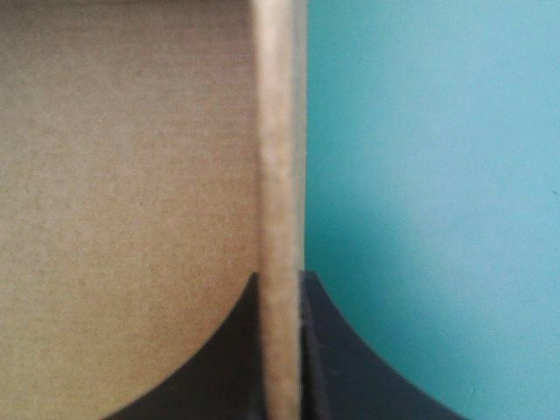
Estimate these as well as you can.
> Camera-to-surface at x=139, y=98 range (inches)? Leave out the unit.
6.0
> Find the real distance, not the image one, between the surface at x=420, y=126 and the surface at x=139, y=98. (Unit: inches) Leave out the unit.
8.3
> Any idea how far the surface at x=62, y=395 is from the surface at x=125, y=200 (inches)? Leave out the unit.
3.0
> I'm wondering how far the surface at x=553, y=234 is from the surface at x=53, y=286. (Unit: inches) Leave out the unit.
10.3
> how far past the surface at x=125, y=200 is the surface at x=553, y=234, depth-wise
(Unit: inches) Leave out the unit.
4.0
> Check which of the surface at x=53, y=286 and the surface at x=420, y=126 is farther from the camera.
surface at x=420, y=126
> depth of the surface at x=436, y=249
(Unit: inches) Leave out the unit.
10.8
